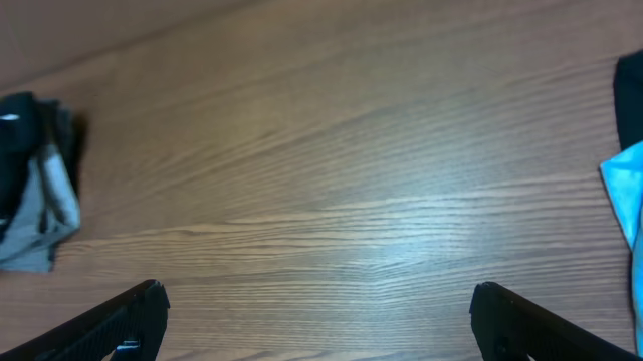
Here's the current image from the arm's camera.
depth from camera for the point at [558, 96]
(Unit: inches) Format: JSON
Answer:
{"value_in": 13.7}
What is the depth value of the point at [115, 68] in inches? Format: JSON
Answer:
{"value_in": 24.7}
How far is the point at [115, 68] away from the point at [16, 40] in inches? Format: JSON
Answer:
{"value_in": 6.9}
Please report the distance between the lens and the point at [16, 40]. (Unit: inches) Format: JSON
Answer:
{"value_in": 23.8}
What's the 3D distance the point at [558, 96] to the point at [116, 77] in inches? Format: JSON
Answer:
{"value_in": 27.9}
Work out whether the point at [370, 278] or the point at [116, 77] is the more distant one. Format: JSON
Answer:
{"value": "point at [116, 77]"}
